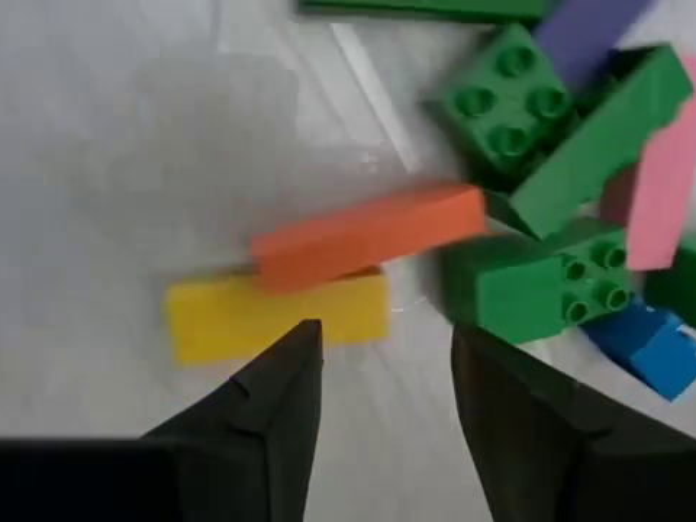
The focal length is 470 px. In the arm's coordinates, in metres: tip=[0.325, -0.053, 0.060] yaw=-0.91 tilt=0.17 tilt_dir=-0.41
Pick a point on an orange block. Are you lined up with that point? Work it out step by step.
Orange block: at (367, 231)
Spot straight below the gripper: (355, 276)
Offset right in the picture ≈ 0.003 m
Offset up in the picture ≈ 0.017 m
Picture right, in the arm's axes = (cos(yaw), sin(yaw)) = (cos(-0.91), sin(-0.91)) = (0.614, -0.790)
Picture up, in the arm's axes = (-sin(yaw), cos(yaw)) = (0.790, 0.614)
Move = offset right × picture right + offset up × picture up = 0.003 × (0.614, -0.790) + 0.017 × (0.790, 0.614) = (0.015, 0.008) m
Target = tip + move = (0.325, -0.053) + (0.015, 0.008) = (0.340, -0.045) m
Length of the move = √(0.015² + 0.008²) = 0.017 m
Lined up (within 0.02 m)? 0.017 < 0.02, so yes
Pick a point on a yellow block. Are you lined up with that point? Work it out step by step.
Yellow block: at (276, 313)
Spot straight below the gripper: (355, 276)
Offset right in the picture ≈ -0.026 m
Offset up in the picture ≈ -0.013 m
Picture right, in the arm's axes = (cos(yaw), sin(yaw)) = (cos(-0.91), sin(-0.91)) = (0.614, -0.790)
Picture up, in the arm's axes = (-sin(yaw), cos(yaw)) = (0.790, 0.614)
Move = offset right × picture right + offset up × picture up = -0.026 × (0.614, -0.790) + (-0.013) × (0.790, 0.614) = (-0.026, 0.013) m
Target = tip + move = (0.325, -0.053) + (-0.026, 0.013) = (0.299, -0.040) m
Length of the move = √((-0.026)² + 0.013²) = 0.029 m
Lined up (within 0.02 m)? 0.029 ≥ 0.02, so no
